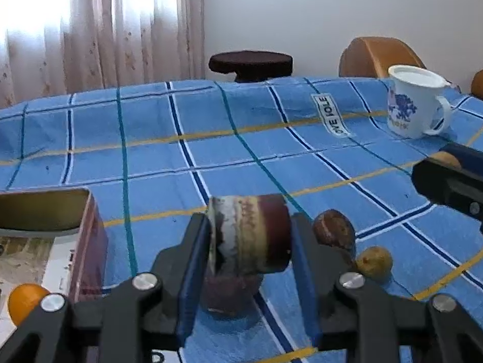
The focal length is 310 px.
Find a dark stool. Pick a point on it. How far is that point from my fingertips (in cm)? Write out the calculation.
Where the fingertips would meet: pixel (248, 224), depth ~ 13.1 cm
Dark stool: pixel (250, 65), depth ~ 207.1 cm
Forward = object depth - fingertip depth = 207.1 - 13.1 = 194.0 cm
Right of the fingertips ~ 1.2 cm
Down from the fingertips ~ -56.5 cm
Straight-line distance = sqrt(forward**2 + right**2 + down**2) = sqrt(194.0**2 + 1.2**2 + (-56.5)**2) = 202.1 cm
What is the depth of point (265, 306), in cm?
18.5
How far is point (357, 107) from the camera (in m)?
0.50
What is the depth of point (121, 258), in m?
0.22
